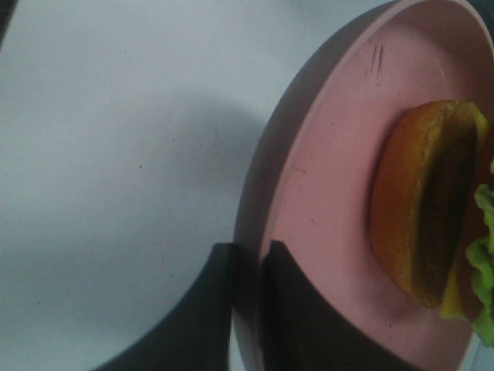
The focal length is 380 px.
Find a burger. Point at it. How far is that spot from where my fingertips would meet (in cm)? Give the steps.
Where the fingertips would meet: at (247, 270), depth ≈ 12.0 cm
Burger: at (431, 209), depth ≈ 15.8 cm
Ahead = object depth - fingertip depth = 15.8 - 12.0 = 3.8 cm
Right of the fingertips ≈ 7.5 cm
Down from the fingertips ≈ -1.5 cm
Distance = √(ahead² + right² + down²) = √(3.8² + 7.5² + (-1.5)²) = 8.5 cm
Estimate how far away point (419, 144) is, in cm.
16.1
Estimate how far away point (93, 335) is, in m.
0.29
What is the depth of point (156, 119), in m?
0.29
